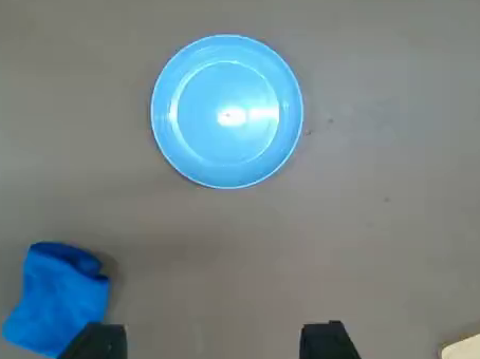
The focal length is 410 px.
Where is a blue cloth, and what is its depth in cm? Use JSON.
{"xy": [57, 296], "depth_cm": 54.8}
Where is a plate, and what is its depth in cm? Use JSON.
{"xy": [227, 112], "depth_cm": 54.9}
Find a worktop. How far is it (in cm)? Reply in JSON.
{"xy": [428, 71], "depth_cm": 55.0}
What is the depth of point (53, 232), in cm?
57.4
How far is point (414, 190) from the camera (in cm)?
57.4
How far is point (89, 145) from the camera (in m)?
0.557
